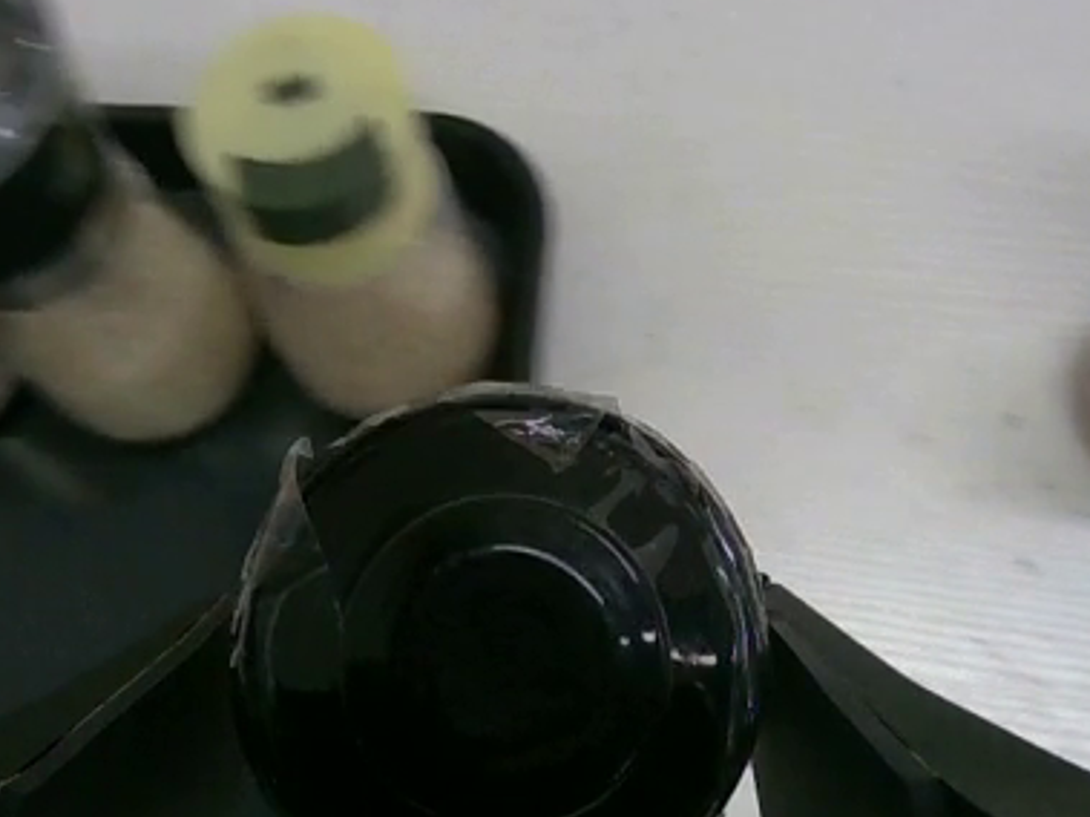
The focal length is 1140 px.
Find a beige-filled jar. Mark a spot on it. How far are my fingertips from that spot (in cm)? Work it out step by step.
Where the fingertips would meet: pixel (496, 617), depth ≈ 14.9 cm
Beige-filled jar: pixel (303, 130), depth ≈ 22.7 cm
Forward = object depth − fingertip depth = 22.7 − 14.9 = 7.8 cm
Right of the fingertips ≈ -4.1 cm
Down from the fingertips ≈ -8.7 cm
Straight-line distance = √(forward² + right² + down²) = √(7.8² + (-4.1)² + (-8.7)²) = 12.4 cm
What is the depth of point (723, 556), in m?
0.120
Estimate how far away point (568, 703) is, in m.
0.114
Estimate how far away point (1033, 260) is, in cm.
32.3
